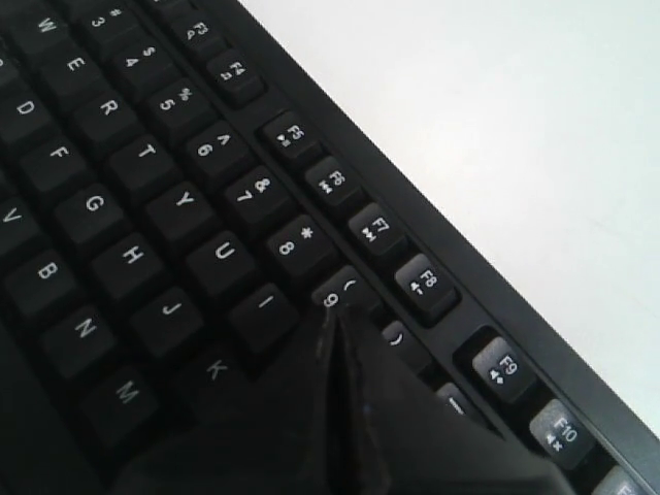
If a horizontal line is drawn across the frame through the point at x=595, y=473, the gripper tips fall above it.
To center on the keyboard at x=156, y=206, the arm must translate left.
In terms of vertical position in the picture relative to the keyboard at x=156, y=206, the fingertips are further down.
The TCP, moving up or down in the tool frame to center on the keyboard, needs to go 3.0 cm up.
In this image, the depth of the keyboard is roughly 14.0 cm.
